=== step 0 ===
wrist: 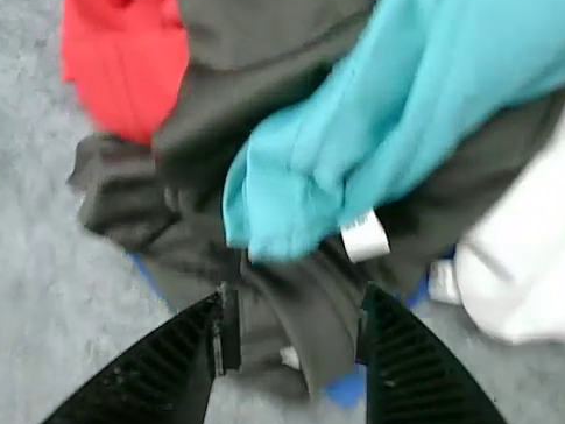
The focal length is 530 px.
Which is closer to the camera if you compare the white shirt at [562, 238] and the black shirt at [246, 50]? Of the two, the white shirt at [562, 238] and the black shirt at [246, 50], the one nearest the camera is the black shirt.
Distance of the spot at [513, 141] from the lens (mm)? The depth of the spot at [513, 141] is 166 mm.
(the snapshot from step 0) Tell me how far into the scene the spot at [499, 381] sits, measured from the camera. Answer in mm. The estimated depth of the spot at [499, 381] from the camera is 210 mm.
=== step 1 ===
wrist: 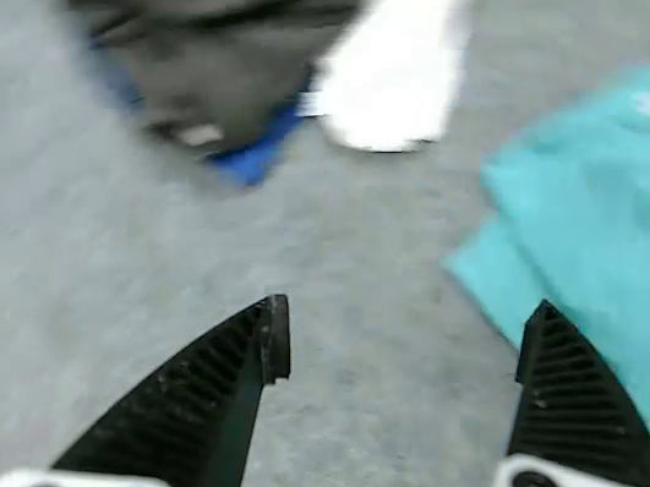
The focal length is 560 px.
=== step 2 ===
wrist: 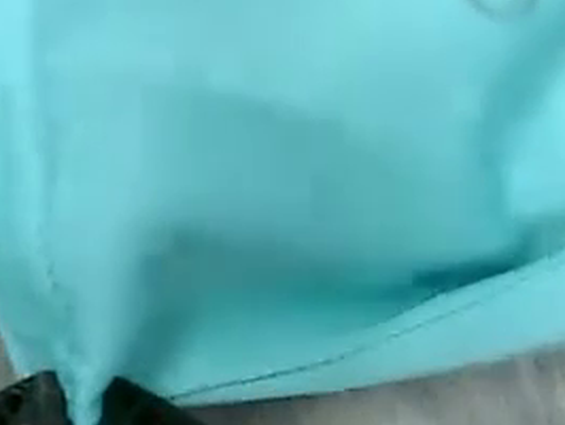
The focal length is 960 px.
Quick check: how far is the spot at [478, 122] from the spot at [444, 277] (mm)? From the spot at [478, 122] to the spot at [444, 277] it is 24 mm.
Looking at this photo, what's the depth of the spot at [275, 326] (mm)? From the viewpoint of this photo, the spot at [275, 326] is 144 mm away.
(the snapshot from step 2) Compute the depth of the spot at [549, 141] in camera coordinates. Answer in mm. The distance from the camera to the spot at [549, 141] is 160 mm.
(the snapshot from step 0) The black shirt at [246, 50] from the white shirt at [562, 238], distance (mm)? A straight line from the black shirt at [246, 50] to the white shirt at [562, 238] would be 124 mm long.
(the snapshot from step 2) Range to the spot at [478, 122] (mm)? The estimated depth of the spot at [478, 122] from the camera is 156 mm.
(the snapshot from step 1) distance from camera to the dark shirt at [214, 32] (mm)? The picture puts the dark shirt at [214, 32] at a depth of 297 mm.
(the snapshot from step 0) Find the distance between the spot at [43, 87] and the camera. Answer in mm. Relative to the camera, the spot at [43, 87] sits at a depth of 212 mm.
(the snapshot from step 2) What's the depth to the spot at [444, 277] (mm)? The range from the camera to the spot at [444, 277] is 154 mm.
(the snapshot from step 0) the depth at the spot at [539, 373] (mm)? The depth of the spot at [539, 373] is 209 mm.
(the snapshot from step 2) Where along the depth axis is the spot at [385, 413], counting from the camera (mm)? The spot at [385, 413] appears at a camera distance of 169 mm.
